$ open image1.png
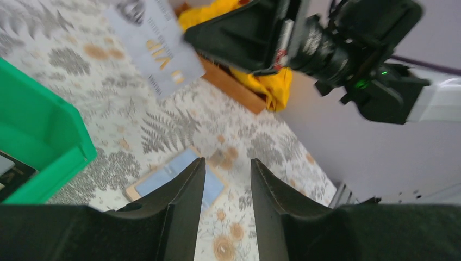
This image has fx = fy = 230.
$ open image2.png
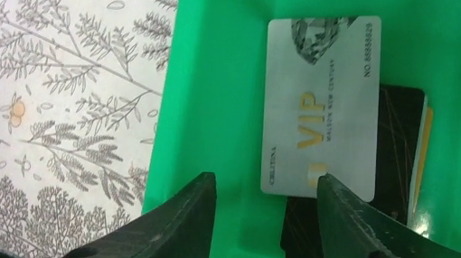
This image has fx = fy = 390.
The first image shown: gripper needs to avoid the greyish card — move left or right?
right
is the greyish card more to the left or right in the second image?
right
